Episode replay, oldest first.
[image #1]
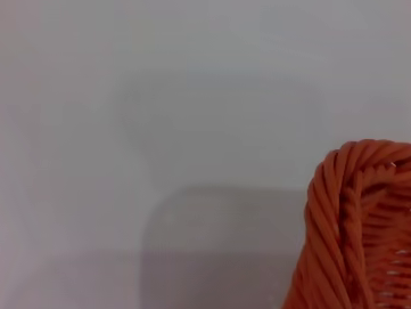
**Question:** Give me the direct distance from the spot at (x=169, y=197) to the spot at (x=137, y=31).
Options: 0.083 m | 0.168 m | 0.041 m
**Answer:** 0.083 m

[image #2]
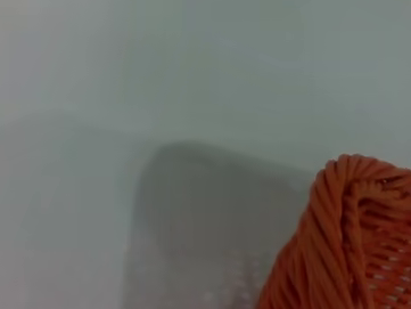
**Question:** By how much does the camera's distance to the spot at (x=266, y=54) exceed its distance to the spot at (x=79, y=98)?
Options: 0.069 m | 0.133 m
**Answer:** 0.069 m

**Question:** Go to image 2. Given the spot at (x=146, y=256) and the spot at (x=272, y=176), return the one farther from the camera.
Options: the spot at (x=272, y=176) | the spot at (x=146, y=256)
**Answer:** the spot at (x=272, y=176)

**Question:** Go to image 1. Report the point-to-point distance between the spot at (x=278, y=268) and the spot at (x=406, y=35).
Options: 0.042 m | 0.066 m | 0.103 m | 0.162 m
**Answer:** 0.162 m

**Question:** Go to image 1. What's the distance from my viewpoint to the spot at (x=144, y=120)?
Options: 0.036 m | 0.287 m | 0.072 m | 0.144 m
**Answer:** 0.287 m

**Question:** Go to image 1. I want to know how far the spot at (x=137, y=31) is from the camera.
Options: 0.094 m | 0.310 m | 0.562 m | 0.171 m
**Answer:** 0.310 m

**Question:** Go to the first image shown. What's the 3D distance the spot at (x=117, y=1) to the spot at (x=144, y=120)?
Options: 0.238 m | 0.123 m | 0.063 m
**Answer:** 0.063 m

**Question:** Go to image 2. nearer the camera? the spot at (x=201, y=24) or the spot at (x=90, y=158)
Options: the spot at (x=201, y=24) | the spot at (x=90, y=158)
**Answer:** the spot at (x=90, y=158)

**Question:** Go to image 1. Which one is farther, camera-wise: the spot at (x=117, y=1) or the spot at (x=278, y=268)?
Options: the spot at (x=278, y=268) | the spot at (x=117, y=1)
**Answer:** the spot at (x=117, y=1)

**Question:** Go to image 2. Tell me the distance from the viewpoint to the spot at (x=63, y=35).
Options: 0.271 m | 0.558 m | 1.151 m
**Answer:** 0.271 m

